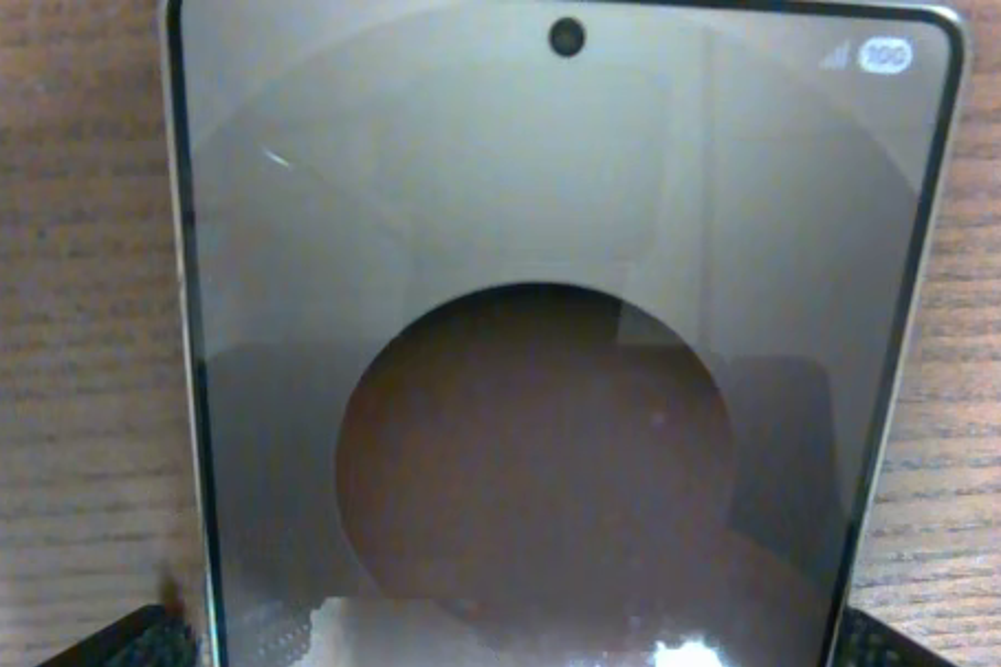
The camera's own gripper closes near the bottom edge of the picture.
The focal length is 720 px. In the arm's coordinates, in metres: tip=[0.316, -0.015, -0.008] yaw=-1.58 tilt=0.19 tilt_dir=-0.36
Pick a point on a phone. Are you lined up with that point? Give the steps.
Phone: pixel (555, 216)
Where the gripper would land: (498, 646)
Offset right in the image ≈ 0.005 m
Offset up in the image ≈ 0.056 m
Image right, in the arm's axes = (cos(yaw), sin(yaw)) = (cos(-1.58), sin(-1.58)) = (-0.009, -1.000)
Image up, in the arm's axes = (-sin(yaw), cos(yaw)) = (1.000, -0.009)
Move = offset right · image right + offset up · image up = 0.005 · (-0.009, -1.000) + 0.056 · (1.000, -0.009) = (0.056, -0.006) m
Goal = tip + move = (0.316, -0.015) + (0.056, -0.006) = (0.372, -0.021) m
Length of the move = √(0.056² + (-0.006)²) = 0.056 m
Lined up (within 0.02 m)? 0.056 ≥ 0.02, so no
